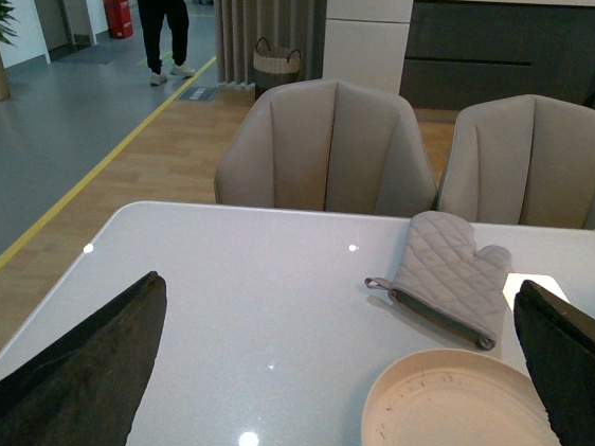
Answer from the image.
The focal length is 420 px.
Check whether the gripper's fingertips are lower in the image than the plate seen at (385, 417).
No.

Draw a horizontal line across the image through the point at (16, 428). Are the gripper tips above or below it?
Above.

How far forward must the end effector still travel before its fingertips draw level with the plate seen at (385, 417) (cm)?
18.0cm.

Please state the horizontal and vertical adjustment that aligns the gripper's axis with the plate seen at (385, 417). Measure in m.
Right: 0.079m, then down: 0.332m.

